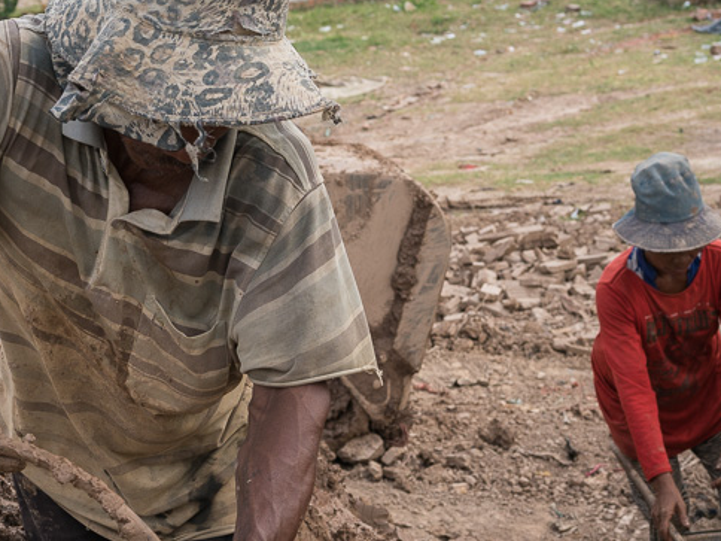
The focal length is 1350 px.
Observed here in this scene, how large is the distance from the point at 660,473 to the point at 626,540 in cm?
109

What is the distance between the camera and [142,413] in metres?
2.48

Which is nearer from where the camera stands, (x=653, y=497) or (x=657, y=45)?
(x=653, y=497)

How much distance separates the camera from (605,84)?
12.2 m

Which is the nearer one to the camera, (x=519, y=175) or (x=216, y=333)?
(x=216, y=333)

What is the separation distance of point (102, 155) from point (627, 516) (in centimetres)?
354

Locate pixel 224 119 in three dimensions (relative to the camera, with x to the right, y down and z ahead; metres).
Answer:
(-0.21, -0.23, 2.08)

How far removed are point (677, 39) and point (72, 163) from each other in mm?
12205

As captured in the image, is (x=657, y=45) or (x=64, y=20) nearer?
(x=64, y=20)

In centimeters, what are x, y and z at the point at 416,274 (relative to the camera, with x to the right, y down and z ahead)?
(22, 2, 550)

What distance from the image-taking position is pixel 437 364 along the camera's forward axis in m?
6.69

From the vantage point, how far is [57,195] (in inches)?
92.5

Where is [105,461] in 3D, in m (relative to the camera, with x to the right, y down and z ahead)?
(-0.50, 0.37, 2.58)

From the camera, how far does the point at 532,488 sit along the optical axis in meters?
5.55

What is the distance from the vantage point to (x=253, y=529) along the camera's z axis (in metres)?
2.11

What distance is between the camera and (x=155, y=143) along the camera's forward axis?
2.16 m

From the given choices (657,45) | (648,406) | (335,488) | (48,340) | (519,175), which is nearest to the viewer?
(48,340)

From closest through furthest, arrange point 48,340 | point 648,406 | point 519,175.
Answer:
point 48,340 → point 648,406 → point 519,175

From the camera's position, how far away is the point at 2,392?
277 cm

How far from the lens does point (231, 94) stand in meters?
2.09

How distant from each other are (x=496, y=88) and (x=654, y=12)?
11.7ft

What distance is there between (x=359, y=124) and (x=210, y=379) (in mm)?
9410

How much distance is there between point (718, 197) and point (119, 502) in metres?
6.90
